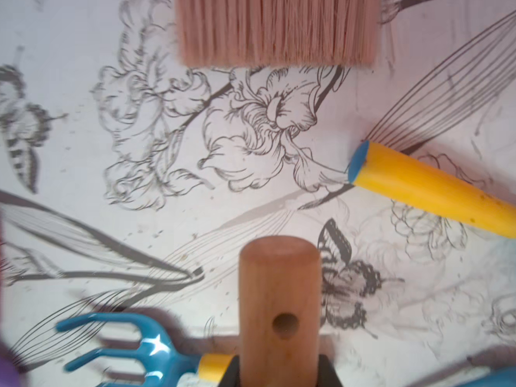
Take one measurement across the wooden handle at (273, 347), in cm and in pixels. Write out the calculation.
Actual size ≈ 2.0 cm
Endpoints: (240, 347), (318, 347)
Apparent size = 318 - 240 = 78 px
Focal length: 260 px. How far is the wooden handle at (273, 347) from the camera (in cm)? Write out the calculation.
Depth = focal length · actual size / apparent size = 260 · 2.0 / 78 = 6.7 cm
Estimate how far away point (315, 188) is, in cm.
17.5
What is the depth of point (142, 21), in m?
0.166
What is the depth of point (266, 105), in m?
0.168
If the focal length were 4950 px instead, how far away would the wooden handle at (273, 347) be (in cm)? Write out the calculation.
Depth = focal length · actual size / apparent size = 4950 · 2.0 / 78 = 126.9 cm
